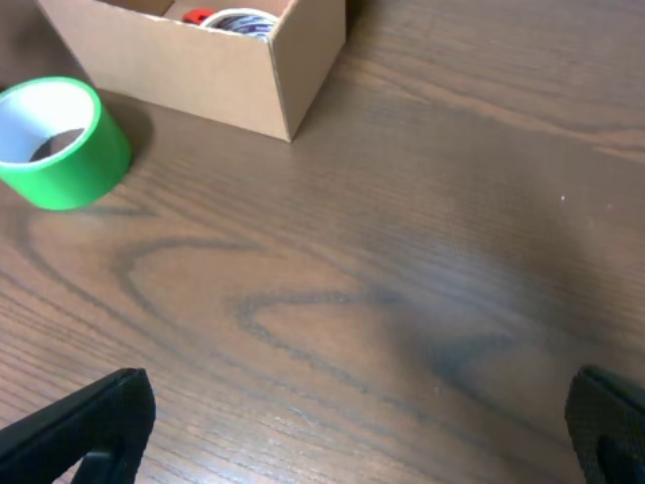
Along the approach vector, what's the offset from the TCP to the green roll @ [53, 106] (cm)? It's 27.9 cm.
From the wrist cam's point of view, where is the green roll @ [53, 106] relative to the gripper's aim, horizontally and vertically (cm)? The move is 24.1 cm left and 2.5 cm up.
